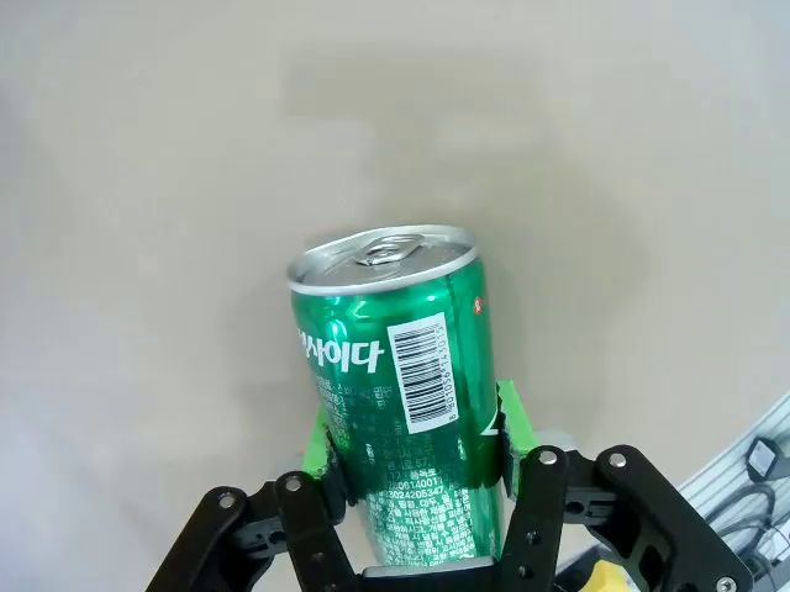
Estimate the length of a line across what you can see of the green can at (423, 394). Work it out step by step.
Actual size ≈ 4.6 cm
Opposite edges: (325, 408), (494, 384)
Size in pixels = √((494 - 325)² + (408 - 384)²) = 171 px
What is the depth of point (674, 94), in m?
0.126
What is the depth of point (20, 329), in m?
0.143
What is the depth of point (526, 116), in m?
0.129
